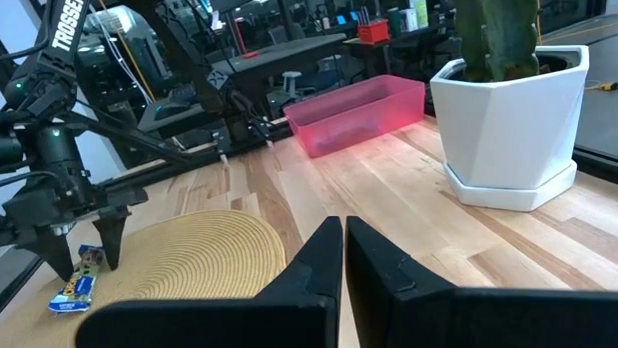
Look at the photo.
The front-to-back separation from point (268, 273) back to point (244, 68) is 74 cm.
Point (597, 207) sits 31 cm from the camera.
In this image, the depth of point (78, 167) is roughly 43 cm.
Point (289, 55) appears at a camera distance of 112 cm.
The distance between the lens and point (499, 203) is 34 cm.
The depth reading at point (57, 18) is 43 cm.
